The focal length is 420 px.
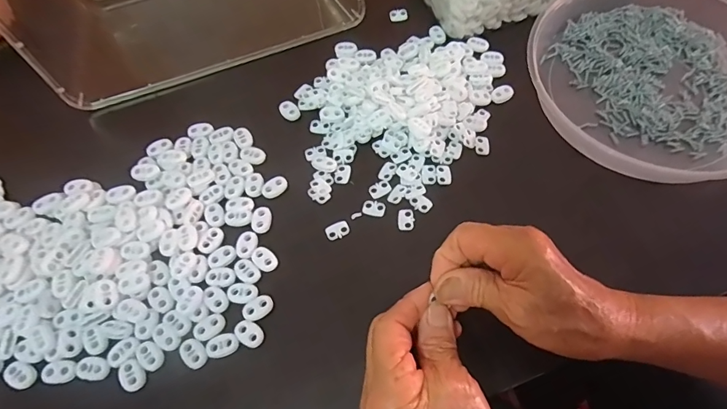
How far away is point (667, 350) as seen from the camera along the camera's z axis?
0.709 ft

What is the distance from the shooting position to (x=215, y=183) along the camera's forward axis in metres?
0.376

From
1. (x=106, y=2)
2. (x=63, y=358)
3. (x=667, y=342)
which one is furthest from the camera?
(x=106, y=2)

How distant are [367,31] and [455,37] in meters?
0.093

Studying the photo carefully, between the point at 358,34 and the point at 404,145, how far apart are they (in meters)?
0.153

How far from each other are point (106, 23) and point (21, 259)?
0.971ft

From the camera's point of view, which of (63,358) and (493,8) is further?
(493,8)

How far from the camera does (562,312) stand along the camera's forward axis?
0.715ft

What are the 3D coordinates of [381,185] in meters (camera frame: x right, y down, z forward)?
(0.017, -0.016, 0.362)

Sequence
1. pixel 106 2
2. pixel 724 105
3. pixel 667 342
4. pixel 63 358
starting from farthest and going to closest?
pixel 106 2, pixel 724 105, pixel 63 358, pixel 667 342

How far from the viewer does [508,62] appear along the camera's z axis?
41.1cm

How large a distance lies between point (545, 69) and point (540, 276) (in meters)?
0.269

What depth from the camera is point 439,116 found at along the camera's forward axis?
0.373 metres

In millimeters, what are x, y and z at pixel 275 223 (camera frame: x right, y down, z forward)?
(-71, 16, 356)

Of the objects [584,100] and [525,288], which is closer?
[525,288]

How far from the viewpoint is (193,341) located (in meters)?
0.313

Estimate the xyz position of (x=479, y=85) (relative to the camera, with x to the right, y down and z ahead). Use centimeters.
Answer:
(11.3, -11.4, 39.7)

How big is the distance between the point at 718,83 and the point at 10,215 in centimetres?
63.4

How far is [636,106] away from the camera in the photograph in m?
0.370

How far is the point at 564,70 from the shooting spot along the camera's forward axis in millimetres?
401

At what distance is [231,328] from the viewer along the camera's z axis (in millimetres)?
317

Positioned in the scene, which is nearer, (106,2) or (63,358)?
(63,358)

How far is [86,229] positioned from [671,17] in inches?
22.74
